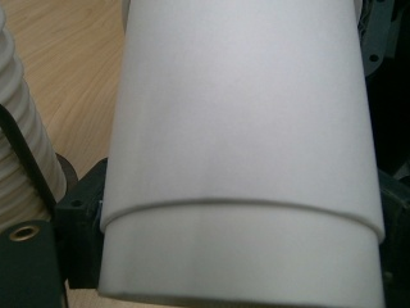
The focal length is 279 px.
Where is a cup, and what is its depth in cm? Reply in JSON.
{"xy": [242, 129], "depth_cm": 5.4}
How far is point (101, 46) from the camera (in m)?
0.38
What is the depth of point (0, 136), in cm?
13.1
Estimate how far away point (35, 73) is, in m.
0.32
